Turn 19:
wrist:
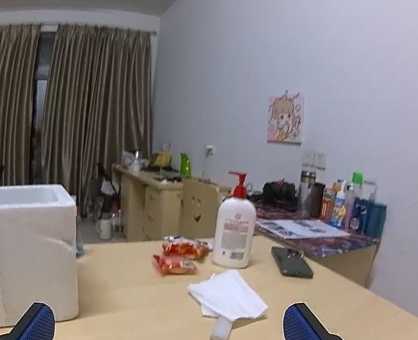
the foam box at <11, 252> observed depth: 0.24 m.
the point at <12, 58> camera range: 2.76 m.
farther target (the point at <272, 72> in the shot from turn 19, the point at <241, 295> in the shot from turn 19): The point at <272, 72> in the shot from turn 19.
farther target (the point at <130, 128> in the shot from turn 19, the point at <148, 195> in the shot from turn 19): The point at <130, 128> in the shot from turn 19.
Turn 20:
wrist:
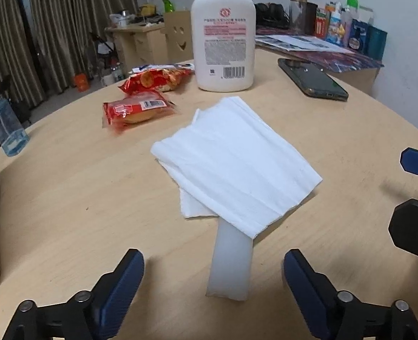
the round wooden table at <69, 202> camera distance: 0.16 m.
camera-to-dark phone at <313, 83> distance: 0.28 m.
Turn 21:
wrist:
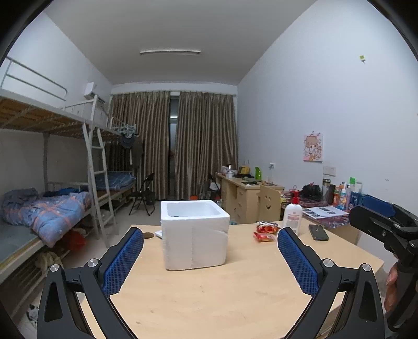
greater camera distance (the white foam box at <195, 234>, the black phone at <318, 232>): The black phone.
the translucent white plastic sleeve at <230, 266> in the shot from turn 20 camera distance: 0.11 m.
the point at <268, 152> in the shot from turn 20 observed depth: 0.16 m.
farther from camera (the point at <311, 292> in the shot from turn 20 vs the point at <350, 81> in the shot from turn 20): The point at <350, 81> in the shot from turn 20.
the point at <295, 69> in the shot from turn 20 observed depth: 0.33 m.
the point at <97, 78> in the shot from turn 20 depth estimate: 2.61 m.
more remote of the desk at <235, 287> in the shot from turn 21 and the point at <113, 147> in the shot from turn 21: The point at <113, 147> in the shot from turn 21.
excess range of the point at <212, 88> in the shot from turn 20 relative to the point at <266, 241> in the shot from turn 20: 0.15 m.
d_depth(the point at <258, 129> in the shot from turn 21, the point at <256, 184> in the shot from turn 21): 0.53 m.
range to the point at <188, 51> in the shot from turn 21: 2.23 m.
